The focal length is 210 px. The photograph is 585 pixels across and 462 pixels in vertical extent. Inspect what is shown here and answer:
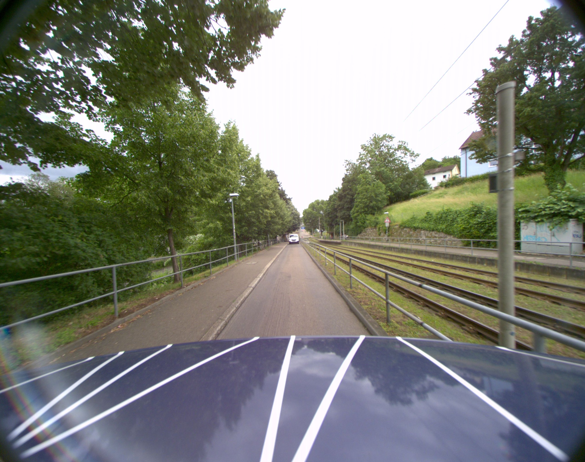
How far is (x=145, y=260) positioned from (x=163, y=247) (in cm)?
283

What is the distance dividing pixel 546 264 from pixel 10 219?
606 inches

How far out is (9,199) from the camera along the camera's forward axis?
367cm

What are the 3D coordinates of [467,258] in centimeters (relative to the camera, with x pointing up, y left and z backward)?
(-136, -954, -1125)

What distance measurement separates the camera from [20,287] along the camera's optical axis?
3.72 meters

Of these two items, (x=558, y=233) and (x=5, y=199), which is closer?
(x=5, y=199)

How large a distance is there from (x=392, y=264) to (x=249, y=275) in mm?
8374

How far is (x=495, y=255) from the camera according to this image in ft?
35.0

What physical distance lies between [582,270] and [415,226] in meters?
15.3

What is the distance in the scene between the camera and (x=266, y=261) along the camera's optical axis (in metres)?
12.8

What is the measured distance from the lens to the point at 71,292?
4022 mm

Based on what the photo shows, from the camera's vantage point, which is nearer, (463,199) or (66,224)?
(66,224)

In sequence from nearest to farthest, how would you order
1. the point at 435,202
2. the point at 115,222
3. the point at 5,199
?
the point at 5,199
the point at 115,222
the point at 435,202

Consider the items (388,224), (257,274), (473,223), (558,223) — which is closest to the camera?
(257,274)

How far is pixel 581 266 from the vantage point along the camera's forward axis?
23.4 feet

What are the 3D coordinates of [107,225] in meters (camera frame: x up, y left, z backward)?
(0.19, 4.50, -4.98)

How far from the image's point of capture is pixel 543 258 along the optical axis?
8975mm

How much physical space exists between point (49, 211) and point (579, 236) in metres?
18.0

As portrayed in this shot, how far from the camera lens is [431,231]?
62.2ft

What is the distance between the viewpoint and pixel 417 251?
52.9 ft

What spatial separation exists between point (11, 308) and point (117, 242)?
1.97 metres

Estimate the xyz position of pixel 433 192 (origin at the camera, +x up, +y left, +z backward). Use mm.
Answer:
(6854, -23426, -34315)

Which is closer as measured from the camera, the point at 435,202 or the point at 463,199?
the point at 463,199
